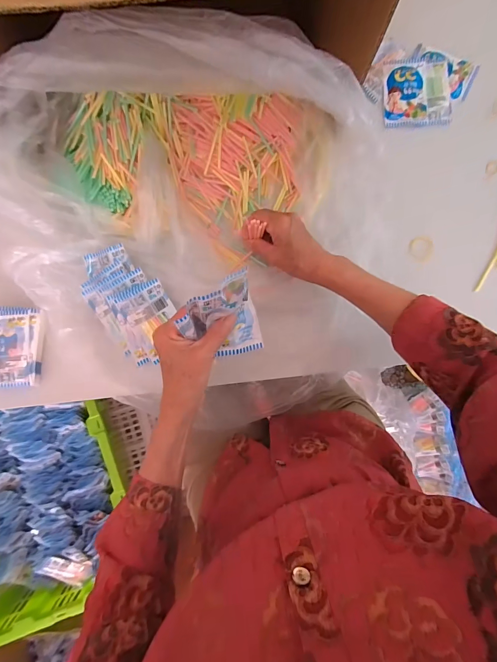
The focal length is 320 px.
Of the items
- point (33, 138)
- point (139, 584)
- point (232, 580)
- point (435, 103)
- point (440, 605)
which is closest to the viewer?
point (440, 605)

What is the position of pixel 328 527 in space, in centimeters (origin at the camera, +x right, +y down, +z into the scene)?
(7.0, 17.3, 28.1)

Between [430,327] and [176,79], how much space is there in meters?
0.370

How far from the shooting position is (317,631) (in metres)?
0.212

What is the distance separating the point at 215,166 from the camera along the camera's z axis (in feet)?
1.522

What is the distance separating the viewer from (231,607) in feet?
0.810

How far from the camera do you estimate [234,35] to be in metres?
0.311

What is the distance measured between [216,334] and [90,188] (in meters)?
0.282

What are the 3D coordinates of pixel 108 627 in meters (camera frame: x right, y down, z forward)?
(-0.117, 0.247, 0.266)

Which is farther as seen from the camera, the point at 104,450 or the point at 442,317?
the point at 104,450

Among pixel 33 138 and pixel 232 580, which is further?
pixel 33 138

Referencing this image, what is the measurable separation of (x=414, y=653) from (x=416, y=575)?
0.049 meters

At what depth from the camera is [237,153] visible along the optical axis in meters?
0.466

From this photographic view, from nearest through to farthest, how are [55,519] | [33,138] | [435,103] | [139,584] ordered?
[139,584]
[33,138]
[435,103]
[55,519]

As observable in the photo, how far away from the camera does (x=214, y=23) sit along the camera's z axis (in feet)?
1.028

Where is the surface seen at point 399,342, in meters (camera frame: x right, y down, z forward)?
(0.174, 0.013, 0.370)

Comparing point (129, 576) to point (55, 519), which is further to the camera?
point (55, 519)

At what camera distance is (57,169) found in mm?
448

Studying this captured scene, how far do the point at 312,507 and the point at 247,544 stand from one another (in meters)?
0.068

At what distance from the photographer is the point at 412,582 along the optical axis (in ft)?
0.722

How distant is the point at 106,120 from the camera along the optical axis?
42.2cm

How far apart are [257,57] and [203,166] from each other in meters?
0.172

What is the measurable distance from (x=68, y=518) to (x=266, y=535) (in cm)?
49.4
